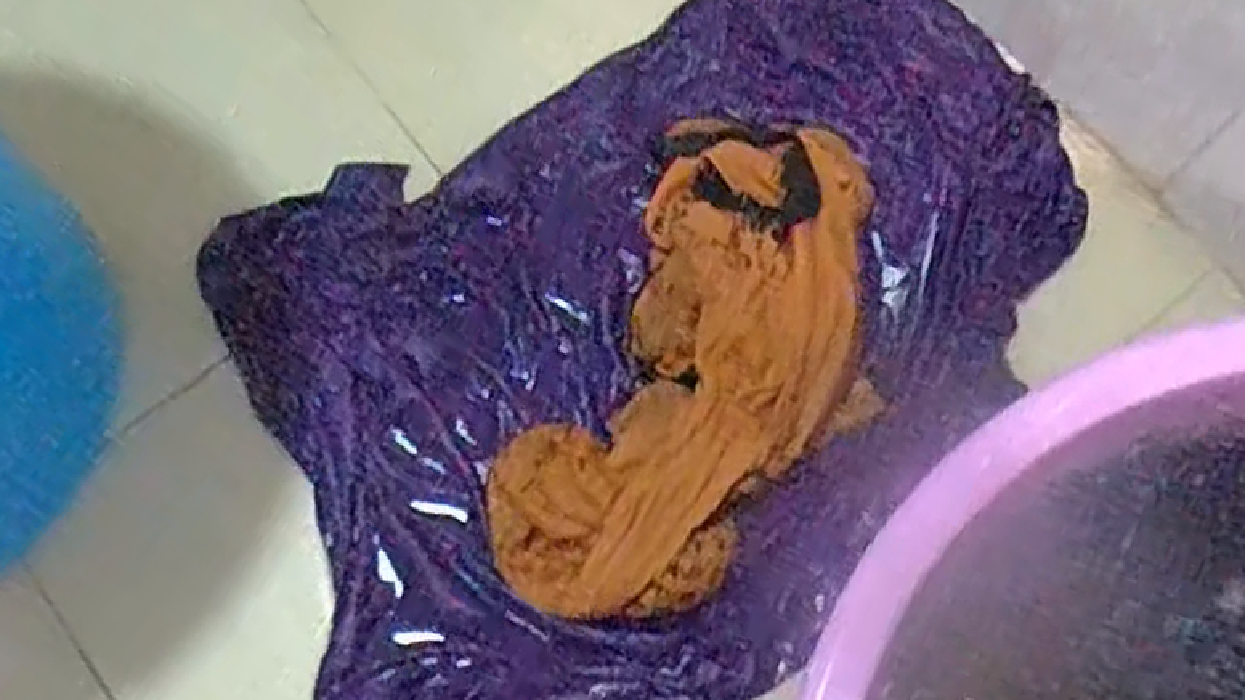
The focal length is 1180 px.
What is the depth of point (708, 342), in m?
0.574
